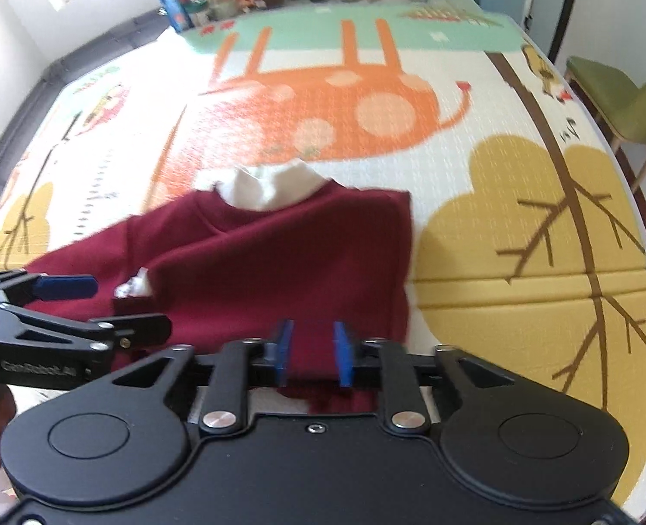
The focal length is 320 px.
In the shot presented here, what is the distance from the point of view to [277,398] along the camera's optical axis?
0.753 ft

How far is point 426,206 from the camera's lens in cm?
29.9

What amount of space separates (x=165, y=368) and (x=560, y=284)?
12.72 inches

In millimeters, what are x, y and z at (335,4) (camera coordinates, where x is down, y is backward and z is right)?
(-543, -523, 28)

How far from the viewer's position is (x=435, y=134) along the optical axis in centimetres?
33.1

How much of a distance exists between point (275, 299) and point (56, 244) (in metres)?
0.38

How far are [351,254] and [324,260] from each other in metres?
0.02

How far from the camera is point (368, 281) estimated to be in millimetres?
251

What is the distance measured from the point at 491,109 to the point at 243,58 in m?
0.40

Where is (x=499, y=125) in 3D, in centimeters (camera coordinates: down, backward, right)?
(-16.6, -32.8, 21.8)

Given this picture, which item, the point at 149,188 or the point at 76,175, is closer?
the point at 149,188

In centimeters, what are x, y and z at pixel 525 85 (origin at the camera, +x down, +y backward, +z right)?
(-26.4, -36.3, 30.9)

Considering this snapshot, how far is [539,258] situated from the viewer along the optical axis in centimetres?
26.4

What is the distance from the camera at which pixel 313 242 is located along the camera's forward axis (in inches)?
9.87

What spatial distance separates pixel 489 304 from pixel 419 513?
258mm

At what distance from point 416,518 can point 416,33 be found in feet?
2.03

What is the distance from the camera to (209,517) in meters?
0.03

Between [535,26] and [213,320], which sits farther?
[535,26]

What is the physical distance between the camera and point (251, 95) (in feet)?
1.32

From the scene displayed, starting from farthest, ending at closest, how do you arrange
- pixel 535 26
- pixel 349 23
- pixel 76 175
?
pixel 535 26
pixel 349 23
pixel 76 175

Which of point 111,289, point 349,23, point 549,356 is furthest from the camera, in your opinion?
point 349,23

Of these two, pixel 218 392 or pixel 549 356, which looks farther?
pixel 549 356

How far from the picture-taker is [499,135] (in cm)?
32.2
